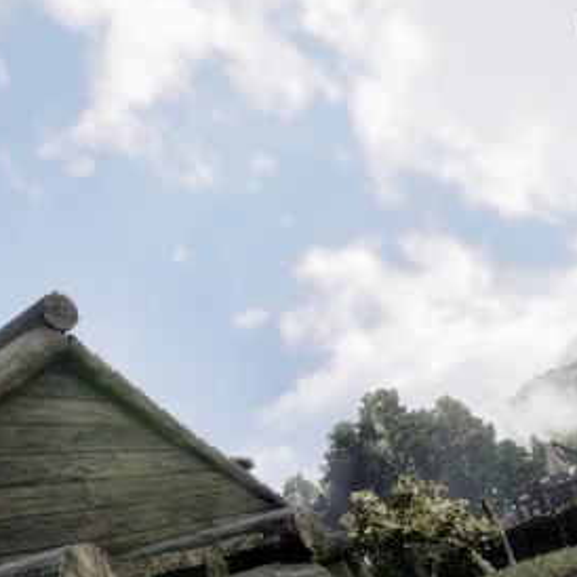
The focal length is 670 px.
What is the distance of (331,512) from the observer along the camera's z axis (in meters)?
49.5

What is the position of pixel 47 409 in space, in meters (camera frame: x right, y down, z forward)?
(-2.47, 1.26, 6.75)

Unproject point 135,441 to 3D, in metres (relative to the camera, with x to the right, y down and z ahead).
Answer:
(-1.77, 1.78, 7.58)

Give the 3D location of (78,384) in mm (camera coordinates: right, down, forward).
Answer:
(-2308, 1077, 7285)

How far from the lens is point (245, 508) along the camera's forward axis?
28.5 feet

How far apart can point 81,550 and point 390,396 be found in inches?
1951

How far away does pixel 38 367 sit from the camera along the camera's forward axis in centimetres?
672

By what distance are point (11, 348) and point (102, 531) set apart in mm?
2043

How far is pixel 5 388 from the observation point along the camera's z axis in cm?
626

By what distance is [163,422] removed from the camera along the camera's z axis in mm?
7963

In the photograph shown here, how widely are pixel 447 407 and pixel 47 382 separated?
6980 cm

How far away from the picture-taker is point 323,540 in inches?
209

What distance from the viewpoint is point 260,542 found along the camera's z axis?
5006 mm

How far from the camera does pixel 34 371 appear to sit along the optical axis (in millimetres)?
6673

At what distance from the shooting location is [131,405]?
769 cm
